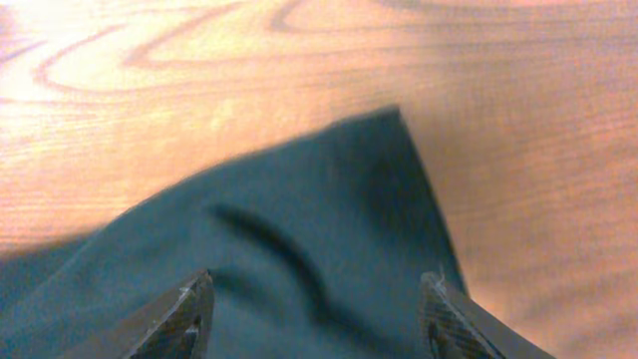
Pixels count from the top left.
Q1. closer to camera: the spot at pixel (191, 214) or the spot at pixel (569, 160)?
A1. the spot at pixel (569, 160)

Q2. Pick the nearer of the spot at pixel (440, 289) and the spot at pixel (518, 156).
A2. the spot at pixel (440, 289)

Q3. In this picture, how far from the camera is the spot at pixel (600, 195)?
A3. 18.6 cm

Q4. Based on this photo, what's the distance between the spot at pixel (518, 156) and the spot at pixel (320, 89)?
A4. 14.1 cm

Q5. What's the range from the camera to the spot at pixel (389, 120)?
A5. 22.6 cm

Q6. What's the range from the camera to the spot at pixel (320, 89)?
A6. 24.4 cm

